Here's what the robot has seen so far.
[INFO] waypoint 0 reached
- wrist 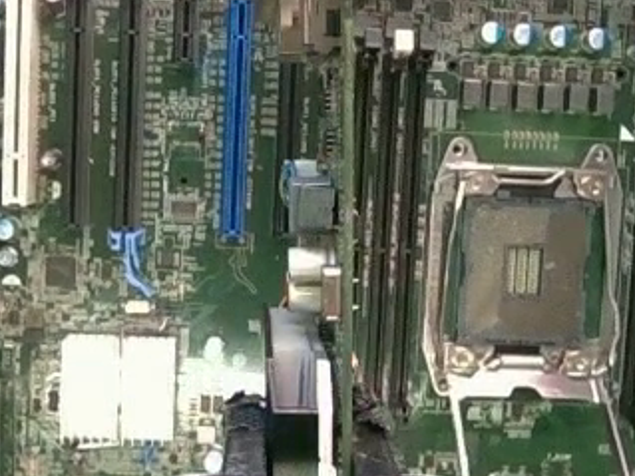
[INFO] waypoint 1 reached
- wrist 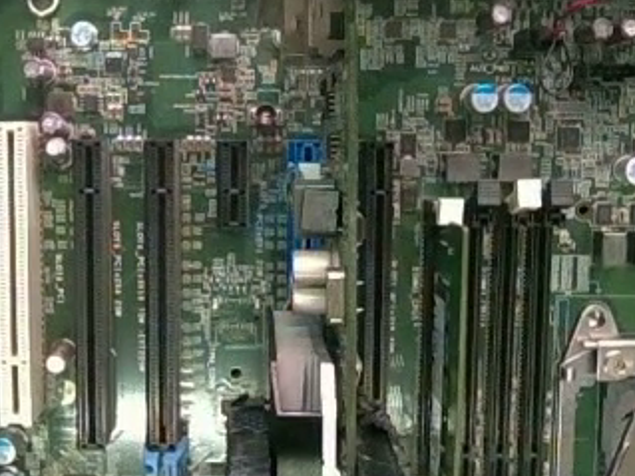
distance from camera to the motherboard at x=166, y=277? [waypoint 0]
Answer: 0.307m.
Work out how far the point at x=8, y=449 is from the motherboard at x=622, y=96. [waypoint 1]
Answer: 0.206m.
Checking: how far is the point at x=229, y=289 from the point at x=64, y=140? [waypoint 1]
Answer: 0.064m.
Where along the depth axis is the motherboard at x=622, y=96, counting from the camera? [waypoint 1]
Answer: 0.233m.
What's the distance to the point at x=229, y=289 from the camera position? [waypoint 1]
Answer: 0.232m.
